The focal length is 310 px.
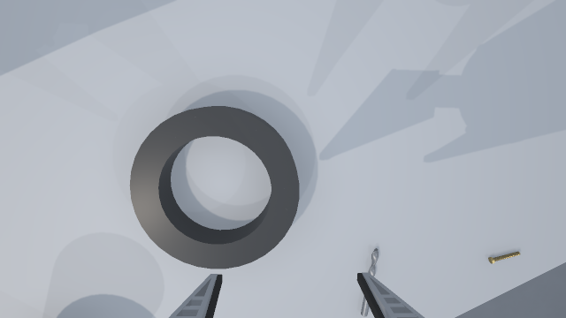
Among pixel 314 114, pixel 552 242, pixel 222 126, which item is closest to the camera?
pixel 222 126

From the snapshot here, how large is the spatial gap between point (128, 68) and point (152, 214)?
4.04 inches

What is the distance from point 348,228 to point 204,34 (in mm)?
177

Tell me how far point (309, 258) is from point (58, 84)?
223 mm

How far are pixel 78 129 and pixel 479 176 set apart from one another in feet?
0.982

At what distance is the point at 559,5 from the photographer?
210mm

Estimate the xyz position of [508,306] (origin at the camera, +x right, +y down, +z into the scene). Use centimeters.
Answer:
(76.5, 50.0, 103.9)

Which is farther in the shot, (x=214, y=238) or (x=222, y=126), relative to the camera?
(x=214, y=238)

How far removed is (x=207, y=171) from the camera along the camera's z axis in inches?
8.98

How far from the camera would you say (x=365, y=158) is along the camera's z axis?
228 millimetres

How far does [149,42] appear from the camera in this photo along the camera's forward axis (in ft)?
0.689

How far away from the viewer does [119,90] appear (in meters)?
0.216

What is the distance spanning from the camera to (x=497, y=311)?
3.421ft

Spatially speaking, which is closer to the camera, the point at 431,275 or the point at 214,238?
the point at 214,238

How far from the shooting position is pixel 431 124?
0.224 m

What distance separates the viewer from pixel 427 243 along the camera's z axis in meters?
0.242

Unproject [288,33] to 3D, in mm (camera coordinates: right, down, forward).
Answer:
(4, -87, 210)
